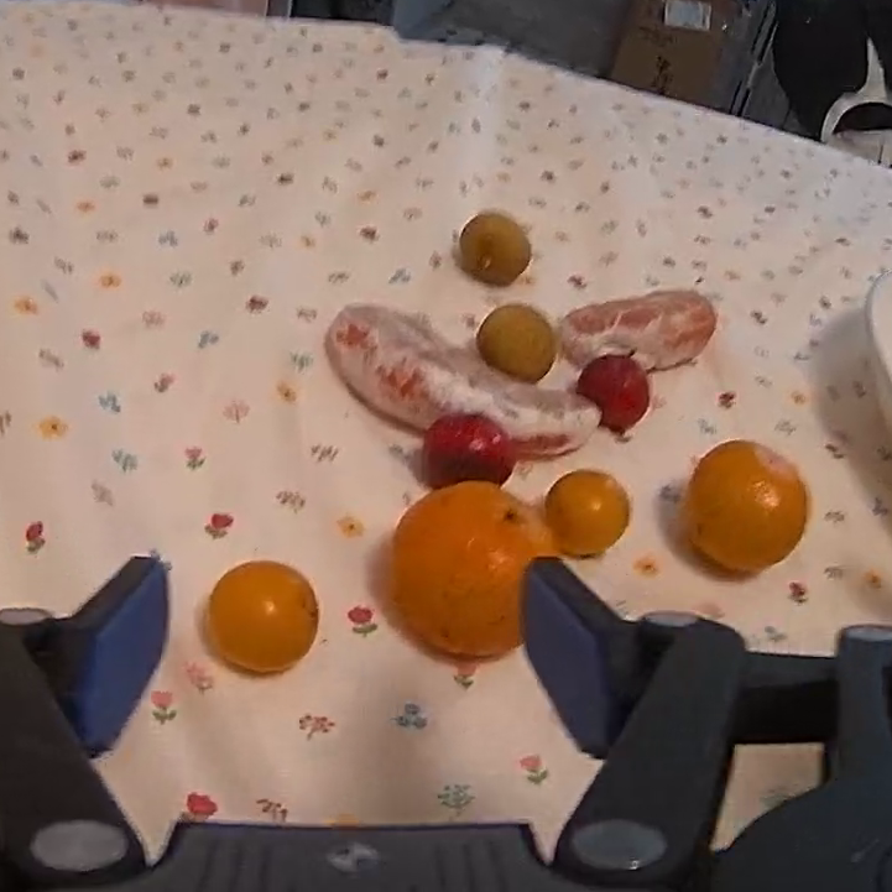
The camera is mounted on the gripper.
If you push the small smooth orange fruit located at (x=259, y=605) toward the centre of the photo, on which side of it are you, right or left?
left
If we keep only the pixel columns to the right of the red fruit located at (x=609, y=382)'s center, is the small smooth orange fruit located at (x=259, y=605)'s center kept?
no
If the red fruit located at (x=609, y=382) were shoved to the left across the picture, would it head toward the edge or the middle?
the middle
